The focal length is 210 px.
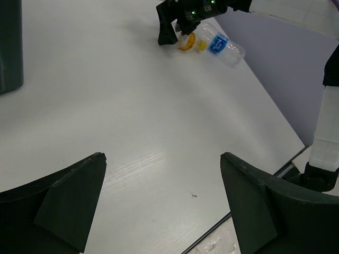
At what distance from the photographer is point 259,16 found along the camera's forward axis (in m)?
0.79

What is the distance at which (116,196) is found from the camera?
14.45 inches

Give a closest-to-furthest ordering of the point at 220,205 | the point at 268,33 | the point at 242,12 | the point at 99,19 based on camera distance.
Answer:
the point at 220,205, the point at 99,19, the point at 268,33, the point at 242,12

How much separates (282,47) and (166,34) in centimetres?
47.1

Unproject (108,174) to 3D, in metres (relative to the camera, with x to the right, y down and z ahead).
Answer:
(-0.114, 0.082, 0.377)

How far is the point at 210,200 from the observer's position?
1.491ft

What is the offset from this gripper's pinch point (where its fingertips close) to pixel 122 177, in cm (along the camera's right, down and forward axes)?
(-8.5, 7.2, 23.8)

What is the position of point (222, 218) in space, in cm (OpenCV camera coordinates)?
(11.3, 19.3, 45.0)

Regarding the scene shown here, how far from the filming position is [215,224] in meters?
0.43

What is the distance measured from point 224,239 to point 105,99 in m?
0.39

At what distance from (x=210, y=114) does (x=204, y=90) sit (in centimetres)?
8.3

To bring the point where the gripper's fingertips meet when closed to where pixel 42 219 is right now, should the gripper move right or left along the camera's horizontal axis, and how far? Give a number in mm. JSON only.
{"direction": "left", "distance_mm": 41}

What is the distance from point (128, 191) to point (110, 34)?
15.90 inches

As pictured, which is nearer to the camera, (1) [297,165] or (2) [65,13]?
(2) [65,13]

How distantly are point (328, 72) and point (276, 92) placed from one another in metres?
0.47

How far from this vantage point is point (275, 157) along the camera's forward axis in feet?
2.06

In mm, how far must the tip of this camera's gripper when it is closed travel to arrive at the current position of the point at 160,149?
305

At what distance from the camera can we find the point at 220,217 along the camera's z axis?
0.45m

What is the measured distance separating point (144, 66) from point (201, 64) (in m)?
0.21

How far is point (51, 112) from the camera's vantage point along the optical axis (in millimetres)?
379

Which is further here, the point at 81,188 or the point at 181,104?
the point at 181,104

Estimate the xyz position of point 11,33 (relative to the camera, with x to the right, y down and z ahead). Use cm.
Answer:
(-20.0, -12.1, 25.9)

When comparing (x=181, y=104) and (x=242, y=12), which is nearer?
(x=181, y=104)

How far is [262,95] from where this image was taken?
0.76 meters

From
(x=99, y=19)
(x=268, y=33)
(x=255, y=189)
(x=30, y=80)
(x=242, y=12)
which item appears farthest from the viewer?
(x=242, y=12)

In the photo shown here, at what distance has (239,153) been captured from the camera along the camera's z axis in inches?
22.21

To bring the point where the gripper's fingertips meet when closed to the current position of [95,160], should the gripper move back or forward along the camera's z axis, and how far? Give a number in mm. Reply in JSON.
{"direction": "back", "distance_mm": 23}
